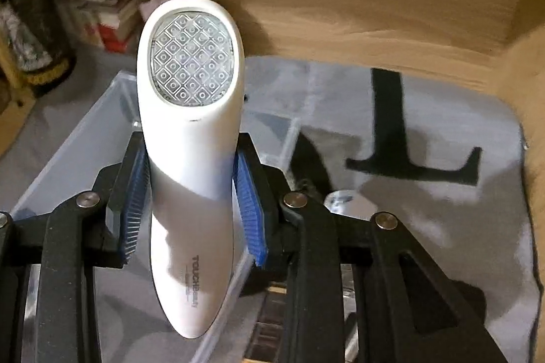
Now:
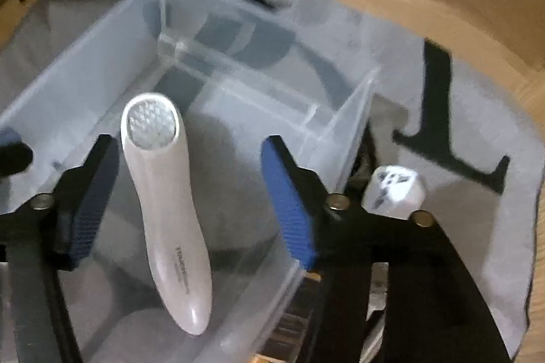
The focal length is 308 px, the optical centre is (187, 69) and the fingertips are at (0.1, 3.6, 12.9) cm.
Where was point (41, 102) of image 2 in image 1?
[49, 186]
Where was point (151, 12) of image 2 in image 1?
[124, 104]
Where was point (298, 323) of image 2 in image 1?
[274, 330]
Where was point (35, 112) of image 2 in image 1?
[45, 194]
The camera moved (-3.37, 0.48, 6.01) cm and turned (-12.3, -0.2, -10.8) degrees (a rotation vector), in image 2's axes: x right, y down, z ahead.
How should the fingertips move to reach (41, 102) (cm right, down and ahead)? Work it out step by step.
Same point in image 1: (49, 186)
Lens distortion: too large to triangulate
Estimated depth: about 15.8 cm
Right of the camera: about -8.2 cm
Down from the camera: about 1.8 cm
From the fingertips = (right, down, depth) - fingertips = (-8.2, 1.8, 15.8) - (0.1, 3.6, 12.9) = (-8.3, -1.8, 2.9) cm
Would closing now pinch that exact spot? no
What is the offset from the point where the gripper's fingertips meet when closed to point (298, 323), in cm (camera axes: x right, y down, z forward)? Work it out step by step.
Same point in image 1: (274, 330)
Lens distortion: too large to triangulate
Estimated depth: about 12.5 cm
Right of the camera: about 6.5 cm
Down from the camera: about 14.9 cm
From the fingertips = (right, down, depth) - fingertips = (6.5, 14.9, 12.5) - (0.1, 3.6, 12.9) = (6.4, 11.3, -0.4) cm
Would closing now pinch that exact spot? no
